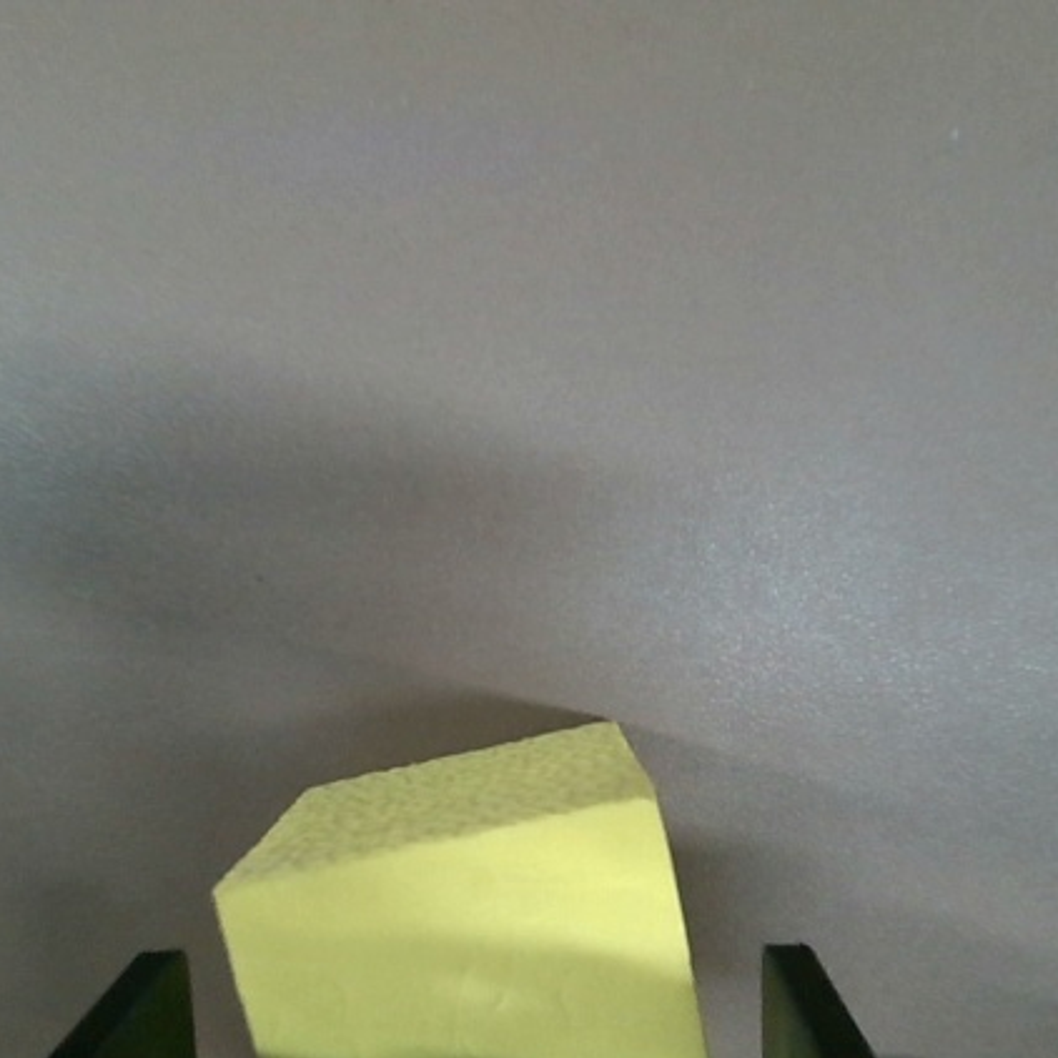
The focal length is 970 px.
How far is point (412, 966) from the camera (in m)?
0.126
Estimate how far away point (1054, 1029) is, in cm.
18.9
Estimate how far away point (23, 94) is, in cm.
17.7
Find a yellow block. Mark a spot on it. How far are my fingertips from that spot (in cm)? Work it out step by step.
Where the fingertips would meet: pixel (478, 959), depth ≈ 16.4 cm
Yellow block: pixel (455, 938), depth ≈ 12.6 cm
Ahead = object depth - fingertip depth = 12.6 - 16.4 = -3.8 cm
Right of the fingertips ≈ -0.1 cm
Down from the fingertips ≈ -1.6 cm
Distance = sqrt(ahead^2 + right^2 + down^2) = sqrt((-3.8)^2 + (-0.1)^2 + (-1.6)^2) = 4.1 cm
